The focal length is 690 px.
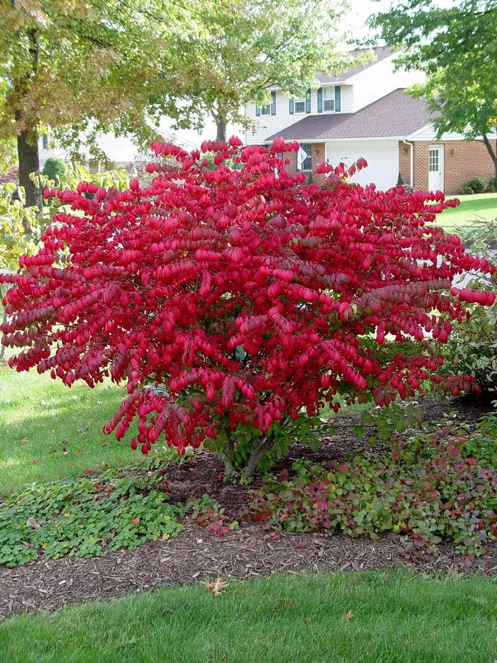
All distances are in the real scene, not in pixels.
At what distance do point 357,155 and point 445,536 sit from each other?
32646mm

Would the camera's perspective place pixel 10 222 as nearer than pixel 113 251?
No

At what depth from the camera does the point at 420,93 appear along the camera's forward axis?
25.9m

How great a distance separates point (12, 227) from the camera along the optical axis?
9922 mm

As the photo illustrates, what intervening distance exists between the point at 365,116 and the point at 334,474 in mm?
33934

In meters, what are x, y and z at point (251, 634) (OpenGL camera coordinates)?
(0.01, -1.39, -3.15)

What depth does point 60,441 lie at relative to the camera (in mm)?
6664

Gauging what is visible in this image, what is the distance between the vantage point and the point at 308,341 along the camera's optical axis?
394 cm

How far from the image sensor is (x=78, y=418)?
7.32m

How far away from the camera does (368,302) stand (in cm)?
379

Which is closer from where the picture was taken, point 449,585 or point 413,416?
point 449,585

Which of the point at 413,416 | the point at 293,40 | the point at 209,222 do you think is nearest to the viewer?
the point at 209,222

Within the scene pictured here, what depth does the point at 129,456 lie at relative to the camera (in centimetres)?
614

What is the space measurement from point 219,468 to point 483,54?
777 centimetres

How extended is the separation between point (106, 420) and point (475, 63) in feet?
24.8

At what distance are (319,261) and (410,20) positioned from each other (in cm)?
792

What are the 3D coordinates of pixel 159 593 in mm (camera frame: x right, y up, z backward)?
(-471, -1385, -3629)

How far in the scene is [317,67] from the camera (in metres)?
32.5

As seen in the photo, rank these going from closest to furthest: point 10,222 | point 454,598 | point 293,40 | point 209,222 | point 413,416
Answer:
point 454,598
point 209,222
point 413,416
point 10,222
point 293,40

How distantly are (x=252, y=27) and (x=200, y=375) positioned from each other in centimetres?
1851

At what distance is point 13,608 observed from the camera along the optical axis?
3.70 m

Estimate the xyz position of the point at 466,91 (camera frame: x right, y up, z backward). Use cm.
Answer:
(524, 577, -1652)
